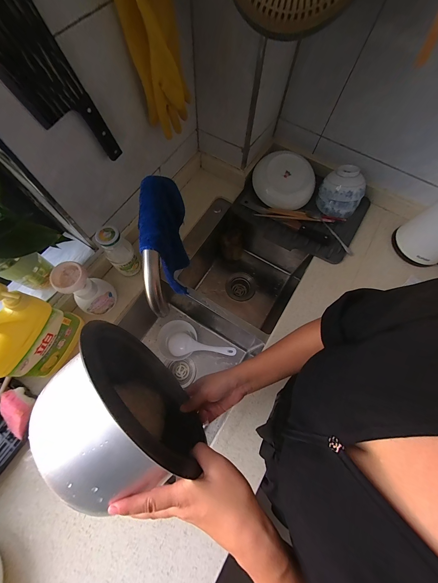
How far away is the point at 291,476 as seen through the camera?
0.806 ft

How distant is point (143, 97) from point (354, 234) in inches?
25.90

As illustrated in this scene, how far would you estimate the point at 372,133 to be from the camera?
2.056 feet

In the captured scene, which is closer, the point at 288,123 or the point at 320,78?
the point at 320,78

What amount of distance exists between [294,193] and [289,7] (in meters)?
0.447

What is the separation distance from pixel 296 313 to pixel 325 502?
0.442 meters

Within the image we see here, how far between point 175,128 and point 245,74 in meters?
0.200

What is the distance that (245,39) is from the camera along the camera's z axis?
45.6 centimetres

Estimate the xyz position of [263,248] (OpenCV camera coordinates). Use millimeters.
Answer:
(163, -161, 870)

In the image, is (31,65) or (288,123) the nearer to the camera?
(31,65)

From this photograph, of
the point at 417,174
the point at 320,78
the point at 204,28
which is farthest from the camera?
the point at 417,174

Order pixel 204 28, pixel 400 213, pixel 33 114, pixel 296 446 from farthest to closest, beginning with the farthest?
pixel 400 213 → pixel 204 28 → pixel 33 114 → pixel 296 446

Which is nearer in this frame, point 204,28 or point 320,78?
point 204,28

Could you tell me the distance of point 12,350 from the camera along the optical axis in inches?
15.38

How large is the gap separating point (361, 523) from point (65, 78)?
60.2 centimetres

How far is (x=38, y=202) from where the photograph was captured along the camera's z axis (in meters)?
0.481

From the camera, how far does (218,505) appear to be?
9.18 inches

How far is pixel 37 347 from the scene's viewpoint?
1.423 feet

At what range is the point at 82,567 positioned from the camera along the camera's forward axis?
0.435 m

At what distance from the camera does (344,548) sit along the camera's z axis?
18.8cm

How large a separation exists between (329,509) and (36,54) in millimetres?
595

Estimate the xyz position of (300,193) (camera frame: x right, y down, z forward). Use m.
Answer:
(0.243, -0.292, 0.695)

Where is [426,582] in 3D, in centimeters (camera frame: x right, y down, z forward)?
(12.9, 18.2, 15.1)
